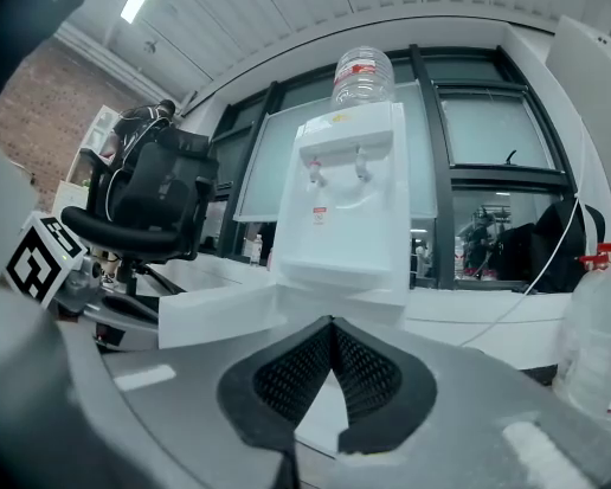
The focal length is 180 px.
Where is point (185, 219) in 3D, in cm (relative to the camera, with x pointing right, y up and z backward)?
(-64.9, 12.3, -89.1)

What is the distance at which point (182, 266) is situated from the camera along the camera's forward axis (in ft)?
4.433

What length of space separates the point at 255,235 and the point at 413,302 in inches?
50.90

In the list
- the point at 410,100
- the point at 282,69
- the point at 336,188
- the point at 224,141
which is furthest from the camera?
the point at 224,141

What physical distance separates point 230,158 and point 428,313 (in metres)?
2.271

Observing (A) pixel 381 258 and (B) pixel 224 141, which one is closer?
(A) pixel 381 258

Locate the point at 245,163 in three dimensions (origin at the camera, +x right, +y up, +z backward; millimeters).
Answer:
(-598, 770, -1635)

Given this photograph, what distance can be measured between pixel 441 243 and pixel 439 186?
1.036ft

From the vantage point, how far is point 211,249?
6.060 feet

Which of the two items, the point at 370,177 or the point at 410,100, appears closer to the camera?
the point at 370,177

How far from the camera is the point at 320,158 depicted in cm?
41.9

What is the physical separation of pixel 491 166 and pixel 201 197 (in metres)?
1.507

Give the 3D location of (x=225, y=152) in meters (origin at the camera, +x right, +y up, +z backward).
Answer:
(-1.011, 1.108, -1.994)

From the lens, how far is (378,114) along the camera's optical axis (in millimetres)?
320

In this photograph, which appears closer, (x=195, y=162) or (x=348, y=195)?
(x=348, y=195)

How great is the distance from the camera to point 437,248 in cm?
76.2

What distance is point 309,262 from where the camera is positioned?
325 millimetres

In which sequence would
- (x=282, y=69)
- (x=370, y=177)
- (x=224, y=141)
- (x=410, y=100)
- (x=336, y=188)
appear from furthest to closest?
(x=224, y=141), (x=282, y=69), (x=410, y=100), (x=336, y=188), (x=370, y=177)

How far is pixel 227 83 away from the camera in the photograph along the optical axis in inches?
73.13

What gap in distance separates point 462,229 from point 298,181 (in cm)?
93.3

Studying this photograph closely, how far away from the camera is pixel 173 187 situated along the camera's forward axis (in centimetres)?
90.3

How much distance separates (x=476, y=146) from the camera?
70.8 centimetres

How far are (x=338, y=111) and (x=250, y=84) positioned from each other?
7.776 ft
